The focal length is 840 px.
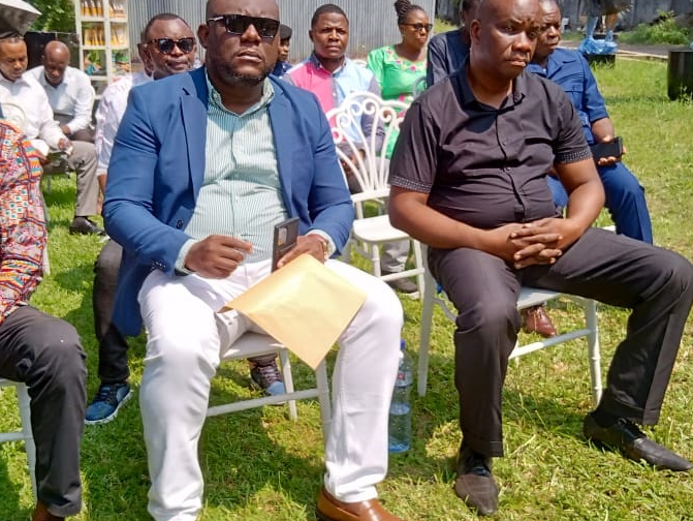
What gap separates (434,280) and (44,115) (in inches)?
191

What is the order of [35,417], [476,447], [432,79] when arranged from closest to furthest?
[35,417] → [476,447] → [432,79]

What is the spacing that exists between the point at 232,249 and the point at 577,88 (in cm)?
294

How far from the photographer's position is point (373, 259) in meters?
5.08

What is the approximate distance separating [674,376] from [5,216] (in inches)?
124

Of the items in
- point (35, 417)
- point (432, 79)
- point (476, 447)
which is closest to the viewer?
point (35, 417)

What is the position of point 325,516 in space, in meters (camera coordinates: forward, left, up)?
(3.05, 0.08, -0.94)

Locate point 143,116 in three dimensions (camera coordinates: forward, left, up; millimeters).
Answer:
(3142, 761, 538)

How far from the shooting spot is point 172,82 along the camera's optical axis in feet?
10.7

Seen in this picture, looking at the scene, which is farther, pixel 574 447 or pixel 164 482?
pixel 574 447

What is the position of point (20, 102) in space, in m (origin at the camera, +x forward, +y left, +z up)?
(7.20, 2.80, 1.35)

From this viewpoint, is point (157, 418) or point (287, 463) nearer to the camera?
point (157, 418)

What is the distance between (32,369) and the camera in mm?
2664

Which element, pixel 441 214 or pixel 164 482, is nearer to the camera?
pixel 164 482

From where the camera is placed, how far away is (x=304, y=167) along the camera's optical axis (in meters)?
3.33

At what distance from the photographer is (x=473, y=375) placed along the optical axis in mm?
3126

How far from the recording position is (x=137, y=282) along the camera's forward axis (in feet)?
10.4

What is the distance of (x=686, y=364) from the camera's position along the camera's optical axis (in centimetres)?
426

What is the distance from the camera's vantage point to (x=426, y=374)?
4.11m

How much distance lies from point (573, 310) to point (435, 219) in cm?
216

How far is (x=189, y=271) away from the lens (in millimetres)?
2974

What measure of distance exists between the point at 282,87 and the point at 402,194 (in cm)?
66

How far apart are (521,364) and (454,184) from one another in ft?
4.23
